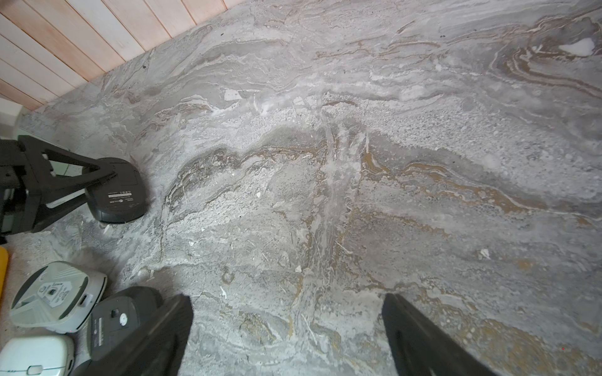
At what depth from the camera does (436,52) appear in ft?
0.75

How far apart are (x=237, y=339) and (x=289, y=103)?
9.76 inches

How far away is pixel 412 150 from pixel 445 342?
0.17m

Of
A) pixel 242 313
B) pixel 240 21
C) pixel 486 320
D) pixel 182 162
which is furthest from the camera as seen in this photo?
pixel 240 21

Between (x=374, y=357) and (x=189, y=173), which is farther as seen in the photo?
(x=189, y=173)

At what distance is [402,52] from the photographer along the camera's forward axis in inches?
9.60

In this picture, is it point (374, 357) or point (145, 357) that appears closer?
point (145, 357)

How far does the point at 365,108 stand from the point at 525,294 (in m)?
0.19

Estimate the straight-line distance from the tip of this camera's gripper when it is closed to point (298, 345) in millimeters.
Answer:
108

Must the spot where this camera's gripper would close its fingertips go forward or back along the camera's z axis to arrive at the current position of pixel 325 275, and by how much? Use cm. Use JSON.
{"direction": "forward", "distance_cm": 9.2}

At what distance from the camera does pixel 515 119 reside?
181 mm

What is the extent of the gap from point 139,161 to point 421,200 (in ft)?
1.26

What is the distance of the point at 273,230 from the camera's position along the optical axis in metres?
0.22

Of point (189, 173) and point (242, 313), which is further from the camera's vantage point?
point (189, 173)

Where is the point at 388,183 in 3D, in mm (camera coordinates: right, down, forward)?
(93, -1, 197)

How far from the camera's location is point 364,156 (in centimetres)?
21.4

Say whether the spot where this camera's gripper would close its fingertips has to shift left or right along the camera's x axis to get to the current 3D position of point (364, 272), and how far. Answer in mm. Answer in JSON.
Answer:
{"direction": "right", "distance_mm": 63}

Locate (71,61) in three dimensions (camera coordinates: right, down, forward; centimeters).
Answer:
(-51.2, -27.3, 49.4)

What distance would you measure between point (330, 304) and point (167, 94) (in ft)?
1.31

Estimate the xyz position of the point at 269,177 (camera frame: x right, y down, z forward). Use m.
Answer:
(-0.022, -0.009, 0.242)

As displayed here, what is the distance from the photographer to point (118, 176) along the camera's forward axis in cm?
27.8

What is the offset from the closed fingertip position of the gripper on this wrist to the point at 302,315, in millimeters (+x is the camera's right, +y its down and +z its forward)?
(11, 54, 86)

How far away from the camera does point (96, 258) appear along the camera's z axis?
0.29 metres

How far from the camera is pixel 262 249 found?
0.21 metres

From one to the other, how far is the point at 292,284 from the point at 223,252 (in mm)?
83

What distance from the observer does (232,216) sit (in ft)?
0.79

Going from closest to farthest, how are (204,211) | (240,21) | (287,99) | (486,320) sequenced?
(486,320), (204,211), (287,99), (240,21)
